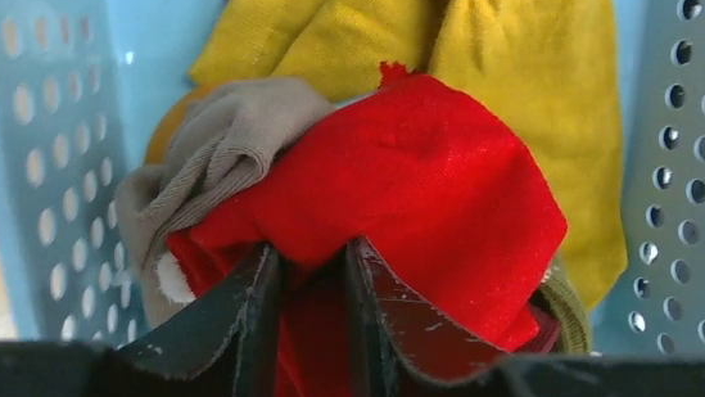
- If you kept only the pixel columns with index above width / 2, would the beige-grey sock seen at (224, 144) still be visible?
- no
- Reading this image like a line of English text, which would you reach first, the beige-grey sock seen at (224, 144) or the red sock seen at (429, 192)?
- the beige-grey sock
